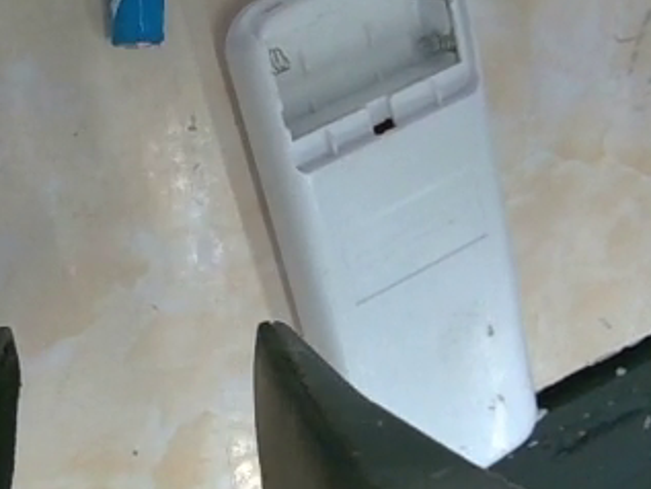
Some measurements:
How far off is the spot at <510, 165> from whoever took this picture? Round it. Roughly 24 cm from the viewpoint.
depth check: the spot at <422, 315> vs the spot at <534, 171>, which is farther The spot at <534, 171> is more distant.
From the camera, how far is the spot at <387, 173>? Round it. 20 cm, roughly.
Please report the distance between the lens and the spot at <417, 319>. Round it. Around 21 cm.
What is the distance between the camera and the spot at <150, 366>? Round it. Around 20 cm.
